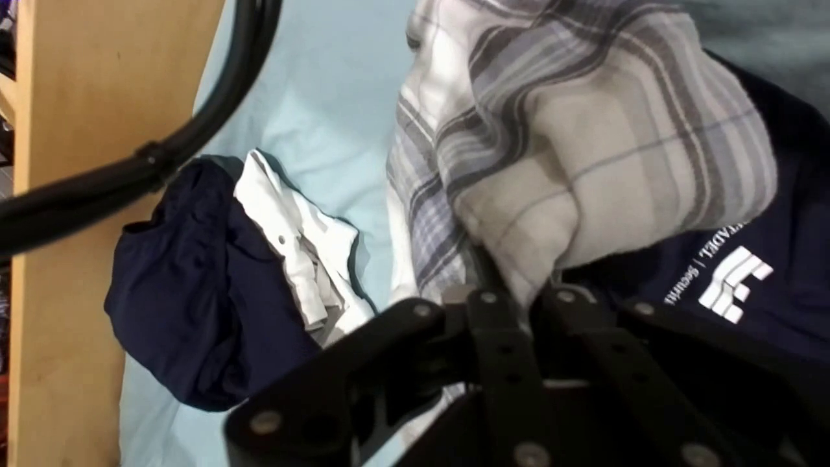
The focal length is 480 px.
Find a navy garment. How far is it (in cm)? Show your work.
Location: (200, 307)
Opposite edges: (119, 340), (270, 249)
Apparent size = √((270 − 119)² + (340 − 249)²) = 176 px
True size ≈ 18.0 cm
Distance from the camera = focal length × true size / apparent size = 480 × 18.0 / 176 = 49.1 cm
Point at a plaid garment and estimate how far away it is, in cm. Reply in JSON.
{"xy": [580, 148], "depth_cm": 13.7}
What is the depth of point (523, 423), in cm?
7.5
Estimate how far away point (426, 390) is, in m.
0.124
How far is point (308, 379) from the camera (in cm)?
9.6
